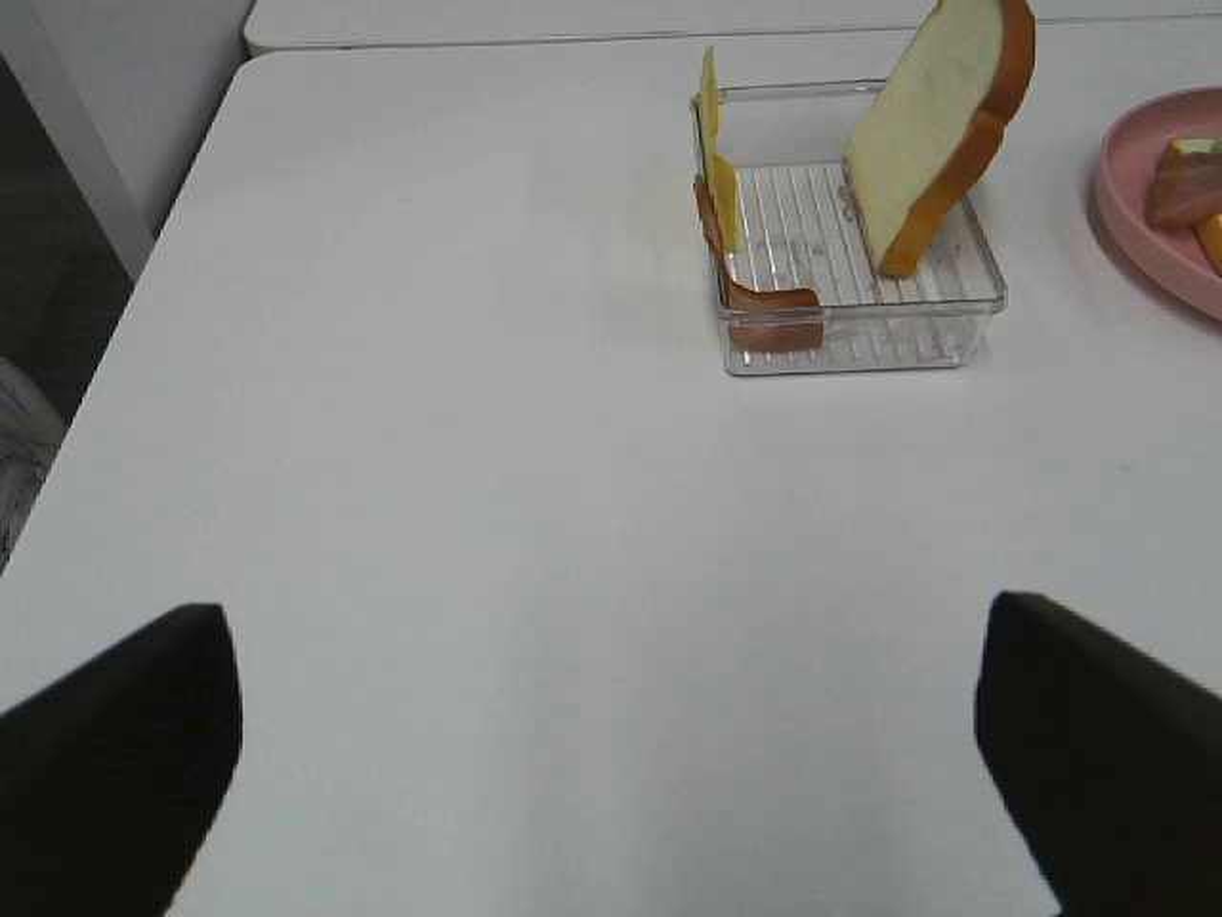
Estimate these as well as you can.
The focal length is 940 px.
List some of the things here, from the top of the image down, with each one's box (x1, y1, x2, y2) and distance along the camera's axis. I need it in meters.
bread slice: [848, 0, 1035, 277], 0.473 m
yellow food piece: [697, 48, 739, 250], 0.509 m
clear wire basket: [714, 82, 1006, 376], 0.558 m
pink plate: [1096, 88, 1222, 319], 0.563 m
yellow food piece: [1167, 138, 1222, 275], 0.509 m
brown food piece: [1146, 153, 1222, 227], 0.517 m
brown food piece: [693, 176, 825, 352], 0.465 m

